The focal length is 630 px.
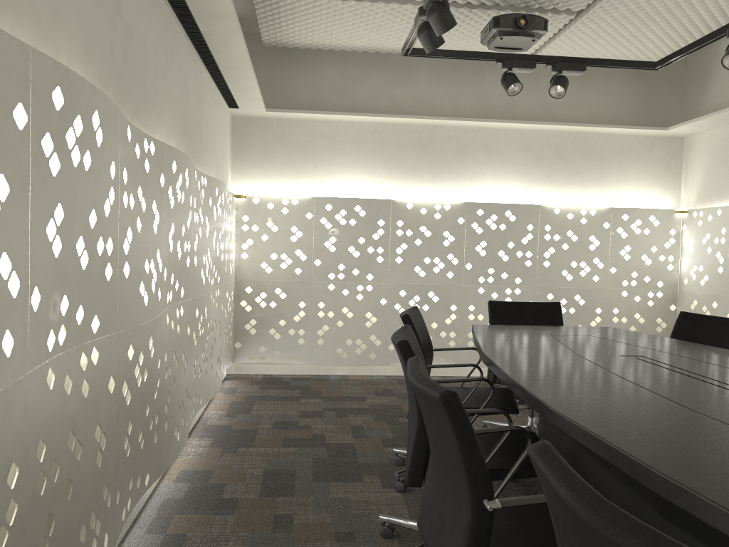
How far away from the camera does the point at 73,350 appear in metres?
1.58

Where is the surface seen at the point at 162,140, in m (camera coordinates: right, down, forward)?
(-0.84, -0.56, 2.64)

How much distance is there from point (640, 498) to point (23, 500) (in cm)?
147

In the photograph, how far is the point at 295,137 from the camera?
16.3 ft

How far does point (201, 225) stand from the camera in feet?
10.8

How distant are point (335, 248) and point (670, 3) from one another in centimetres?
278

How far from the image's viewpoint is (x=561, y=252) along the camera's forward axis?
16.6ft

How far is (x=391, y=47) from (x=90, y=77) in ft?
10.4

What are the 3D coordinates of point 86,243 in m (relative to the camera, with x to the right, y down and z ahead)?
(-0.71, -0.07, 1.60)

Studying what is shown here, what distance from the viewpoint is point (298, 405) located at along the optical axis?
4.07 meters

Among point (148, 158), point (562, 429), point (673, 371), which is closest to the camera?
point (562, 429)

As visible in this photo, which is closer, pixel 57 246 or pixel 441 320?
pixel 57 246

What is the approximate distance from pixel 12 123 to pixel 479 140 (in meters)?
4.29

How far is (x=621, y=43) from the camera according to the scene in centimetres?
439

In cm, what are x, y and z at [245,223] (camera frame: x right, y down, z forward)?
(-91, -38, 482)

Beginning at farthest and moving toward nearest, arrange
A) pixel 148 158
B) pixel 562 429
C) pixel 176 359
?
pixel 176 359 > pixel 148 158 > pixel 562 429

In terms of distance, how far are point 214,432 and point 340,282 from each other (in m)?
1.80

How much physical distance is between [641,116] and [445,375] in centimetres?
268

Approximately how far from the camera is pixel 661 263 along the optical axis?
5135 millimetres

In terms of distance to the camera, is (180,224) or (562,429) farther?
(180,224)

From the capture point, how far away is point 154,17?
8.06ft

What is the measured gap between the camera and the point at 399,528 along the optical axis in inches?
91.3
